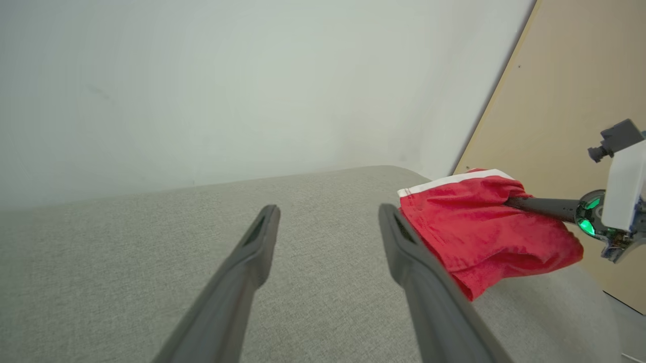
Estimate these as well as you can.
From the camera, how far is the spot at pixel (424,37)? Give it in cm. Roughly is fine. Digits only. 73
Measure how far the spot at pixel (569,27) and the spot at pixel (108,127) are from each other. Give it in cm. Roughly is fine. Digits only. 140
What's the distance from my viewpoint to the spot at pixel (108,127)? Give it in cm. Roughly is fine. Digits only. 39
camera to the spot at pixel (496,80) longer than camera to the spot at pixel (569,27)? Yes or no? Yes
From the camera, how far is the spot at pixel (433,159)? Give it in cm. Roughly is fine. Digits only. 111
Under 25 cm from the camera, the spot at pixel (52,185)? Yes or no? No
